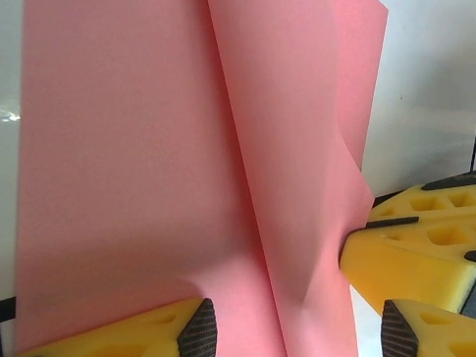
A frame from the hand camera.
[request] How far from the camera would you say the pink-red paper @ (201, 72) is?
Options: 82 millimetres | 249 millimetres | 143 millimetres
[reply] 82 millimetres
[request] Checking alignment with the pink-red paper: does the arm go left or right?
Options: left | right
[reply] left
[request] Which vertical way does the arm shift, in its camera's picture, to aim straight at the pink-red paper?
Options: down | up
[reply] up
